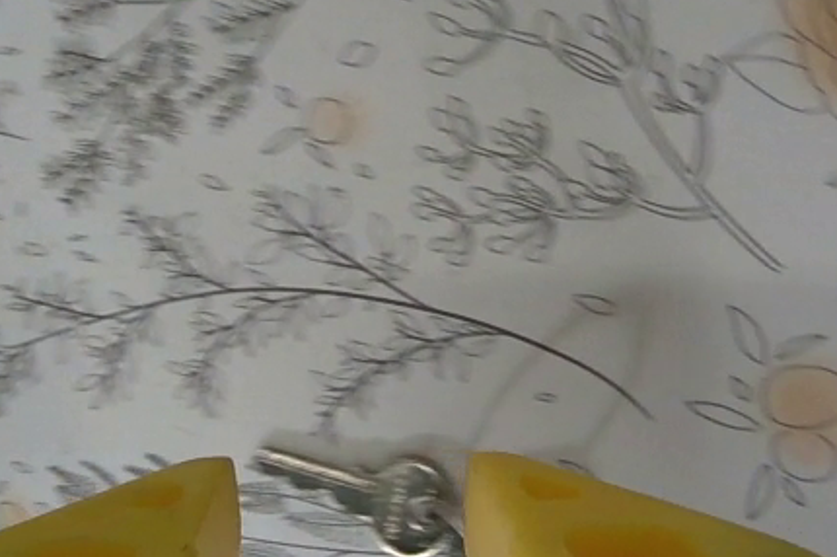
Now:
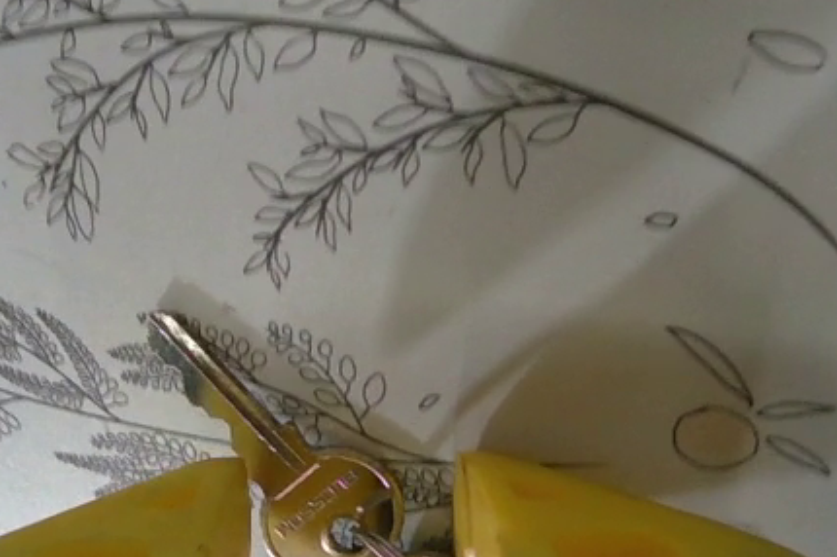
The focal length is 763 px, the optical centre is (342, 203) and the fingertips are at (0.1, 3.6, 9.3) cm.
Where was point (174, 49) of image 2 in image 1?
[265, 306]
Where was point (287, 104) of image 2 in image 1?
[330, 336]
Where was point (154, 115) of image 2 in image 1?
[255, 343]
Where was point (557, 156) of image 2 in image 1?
[484, 363]
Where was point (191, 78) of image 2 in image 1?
[276, 322]
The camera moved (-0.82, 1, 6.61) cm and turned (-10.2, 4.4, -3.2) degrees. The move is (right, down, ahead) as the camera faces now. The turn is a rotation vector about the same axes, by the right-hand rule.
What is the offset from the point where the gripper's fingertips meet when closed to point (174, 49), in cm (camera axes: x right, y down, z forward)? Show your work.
Same point in image 1: (265, 306)
Lens distortion: small
Corrected for the turn = (265, 306) rotated by (10.2, -4.4, 3.2) degrees = (204, 164)
Disparity in y = 164 - 49 = 115 px
Pixels from centre = 164 - 203 = -39 px
Depth = (focal length * move down - pixels from centre * move ahead) / disparity = (763 * 1 - (-39) * 6.61) / 115 = (763 - (-257.79)) / 115 = 1020.79 / 115 = 8.9 cm
Right of the camera = (x - centre x) * depth / focal length = (174 - 342) * 8.9 / 763 = -2.0 cm
Down from the camera = (y - centre y) * depth / focal length = (49 - 203) * 8.9 / 763 = -1.8 cm
Offset = (right, down, depth) - fingertips = (-2.0, -1.8, 8.9) - (0.1, 3.6, 9.3) = (-2.1, -5.4, -0.4) cm
If I closed now, would that point be between the fingertips? no
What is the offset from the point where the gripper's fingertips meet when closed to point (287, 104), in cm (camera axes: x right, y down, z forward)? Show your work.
Same point in image 1: (330, 336)
Lens distortion: small
Corrected for the turn = (330, 336) rotated by (10.2, -4.4, 3.2) degrees = (268, 197)
Disparity in y = 197 - 104 = 93 px
Pixels from centre = 197 - 203 = -6 px
Depth = (focal length * move down - pixels from centre * move ahead) / disparity = (763 * 1 - (-6) * 6.61) / 93 = (763 - (-39.66)) / 93 = 802.66 / 93 = 8.6 cm
Right of the camera = (x - centre x) * depth / focal length = (287 - 342) * 8.6 / 763 = -0.6 cm
Down from the camera = (y - centre y) * depth / focal length = (104 - 203) * 8.6 / 763 = -1.1 cm
Offset = (right, down, depth) - fingertips = (-0.6, -1.1, 8.6) - (0.1, 3.6, 9.3) = (-0.7, -4.7, -0.7) cm
If I closed now, would that point be between the fingertips? no
